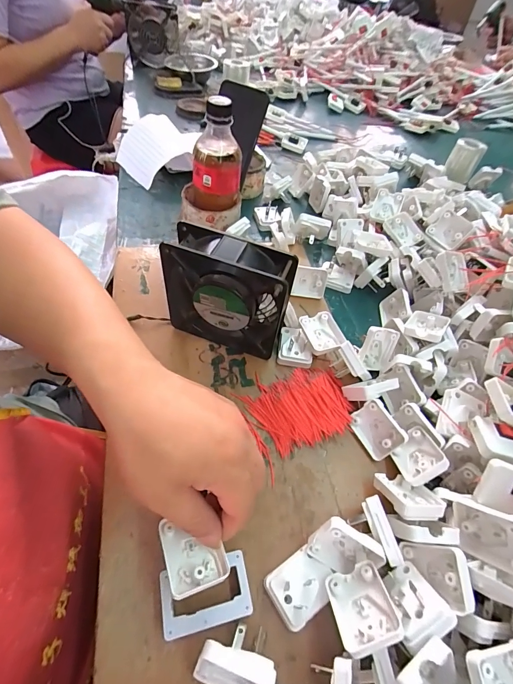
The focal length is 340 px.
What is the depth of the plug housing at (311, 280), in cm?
43.0
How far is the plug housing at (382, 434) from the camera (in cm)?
32.1
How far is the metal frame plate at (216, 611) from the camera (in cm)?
24.5
